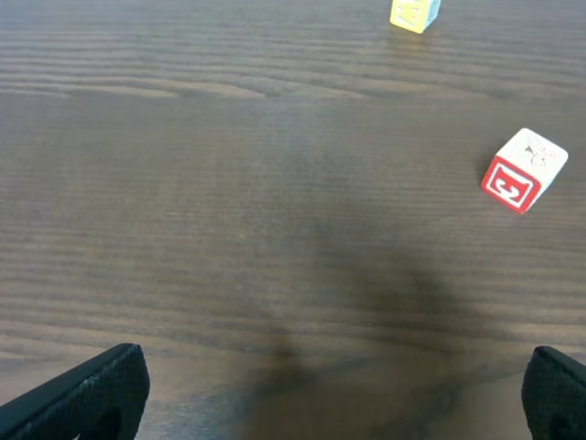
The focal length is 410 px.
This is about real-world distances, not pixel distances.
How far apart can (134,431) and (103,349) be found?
119 millimetres

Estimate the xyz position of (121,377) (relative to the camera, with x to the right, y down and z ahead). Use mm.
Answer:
(-36, 33, 89)

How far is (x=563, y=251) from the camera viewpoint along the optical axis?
8.33 inches

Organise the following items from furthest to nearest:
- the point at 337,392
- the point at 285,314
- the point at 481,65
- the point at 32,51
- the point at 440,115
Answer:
1. the point at 32,51
2. the point at 481,65
3. the point at 440,115
4. the point at 285,314
5. the point at 337,392

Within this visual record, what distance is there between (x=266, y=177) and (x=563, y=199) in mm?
178

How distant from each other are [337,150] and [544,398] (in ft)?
0.650

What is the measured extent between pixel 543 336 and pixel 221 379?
0.503 feet

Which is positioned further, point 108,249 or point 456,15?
point 456,15

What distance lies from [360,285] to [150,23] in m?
0.282

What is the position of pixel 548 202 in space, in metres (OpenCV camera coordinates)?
(0.151, -0.010, 0.229)

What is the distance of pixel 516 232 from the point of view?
22.0 centimetres

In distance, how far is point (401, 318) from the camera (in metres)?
0.198

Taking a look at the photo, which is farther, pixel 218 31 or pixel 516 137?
pixel 218 31

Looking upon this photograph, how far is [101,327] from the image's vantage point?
20.6 cm

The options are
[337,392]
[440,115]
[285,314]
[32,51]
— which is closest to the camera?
[337,392]

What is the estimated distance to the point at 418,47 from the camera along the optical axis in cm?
31.6

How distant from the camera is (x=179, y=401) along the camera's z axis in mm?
185

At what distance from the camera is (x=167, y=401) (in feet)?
0.609

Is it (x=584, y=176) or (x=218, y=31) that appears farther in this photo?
(x=218, y=31)

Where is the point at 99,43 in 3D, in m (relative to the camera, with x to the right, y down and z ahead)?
(-0.150, -0.138, 0.337)

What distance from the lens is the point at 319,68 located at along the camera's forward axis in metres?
0.307

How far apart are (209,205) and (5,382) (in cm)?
12.3

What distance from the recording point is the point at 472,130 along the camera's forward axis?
0.264 meters
